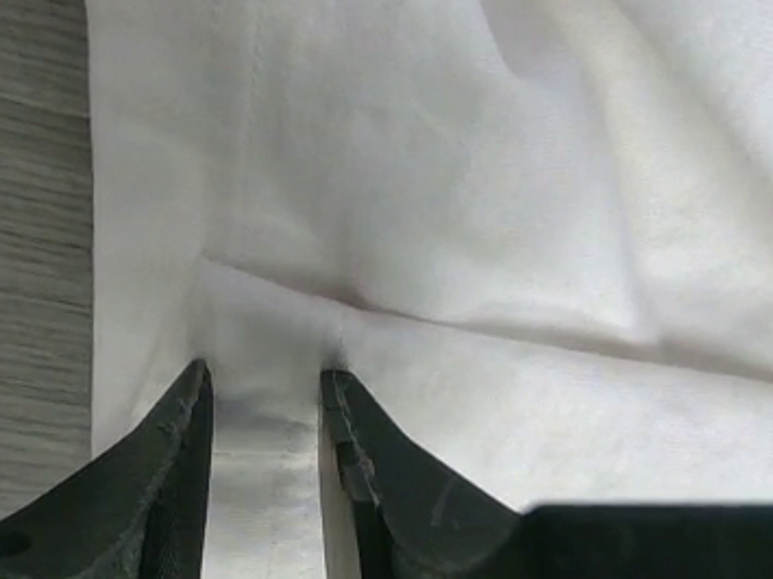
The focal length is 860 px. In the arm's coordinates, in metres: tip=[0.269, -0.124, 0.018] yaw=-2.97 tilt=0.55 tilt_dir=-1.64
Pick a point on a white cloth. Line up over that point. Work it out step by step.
White cloth: pixel (571, 83)
Spot straight below the gripper: (268, 380)
Offset right in the image ≈ 0.049 m
Offset up in the image ≈ 0.052 m
Image right, in the arm's axes = (cos(yaw), sin(yaw)) = (cos(-2.97), sin(-2.97)) = (-0.985, -0.171)
Image up, in the arm's axes = (-sin(yaw), cos(yaw)) = (0.171, -0.985)
Move = offset right × image right + offset up × image up = 0.049 × (-0.985, -0.171) + 0.052 × (0.171, -0.985) = (-0.039, -0.060) m
New position = tip + move = (0.269, -0.124) + (-0.039, -0.060) = (0.230, -0.184) m
Length of the move = √((-0.039)² + (-0.060)²) = 0.072 m
Lined up already (within 0.02 m)? 0.072 ≥ 0.02, so no
